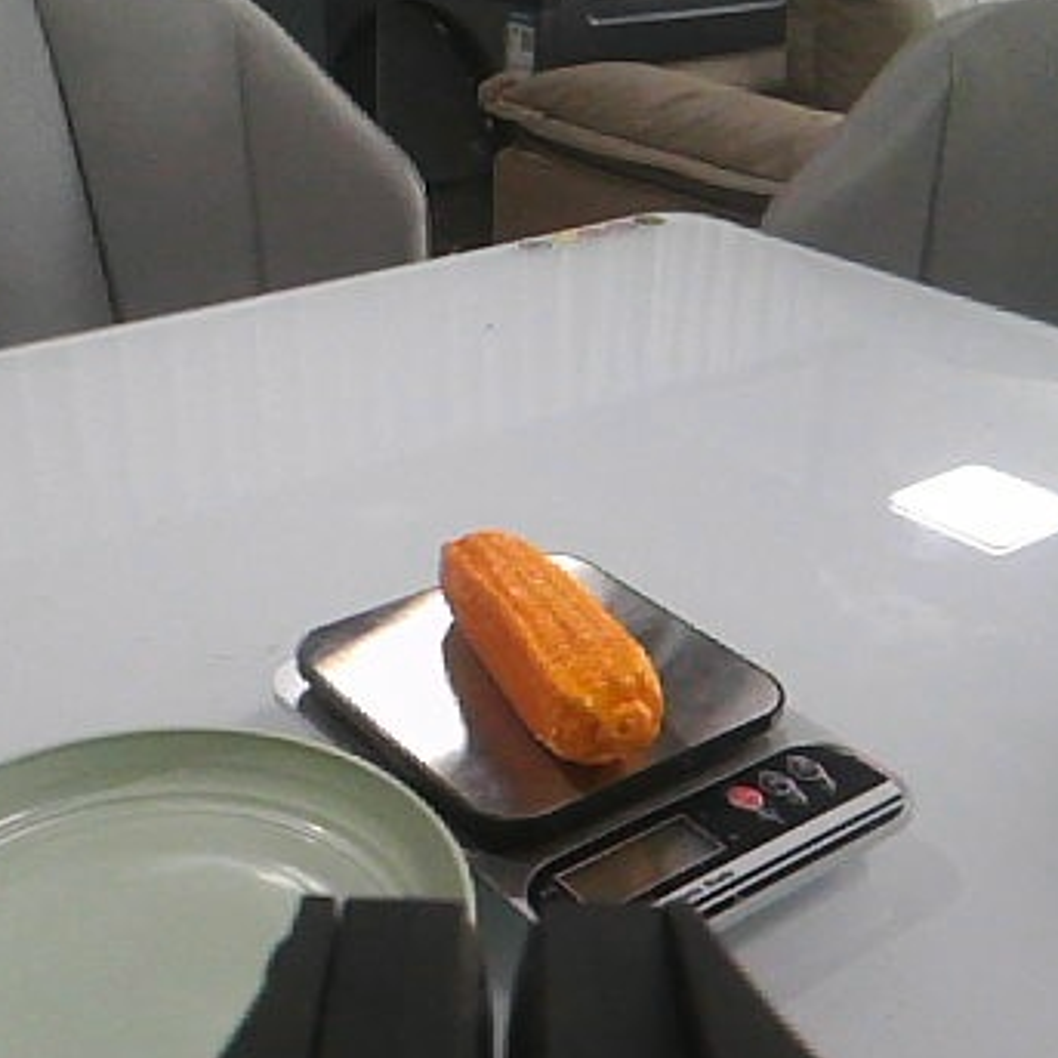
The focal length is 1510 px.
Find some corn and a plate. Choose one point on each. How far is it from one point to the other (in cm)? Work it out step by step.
Corn: at (575, 673), depth: about 48.1 cm
Plate: at (20, 973), depth: about 45.5 cm
Difference across the image: about 19.0 cm
Depth difference = 48.1 - 45.5 = 2.6 cm
Total distance = sqrt(difference across the image^2 + depth difference^2) = sqrt(19.0^2 + 2.6^2) = 19.2 cm
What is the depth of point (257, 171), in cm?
125.5
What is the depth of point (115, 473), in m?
0.776
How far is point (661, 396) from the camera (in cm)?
87.2
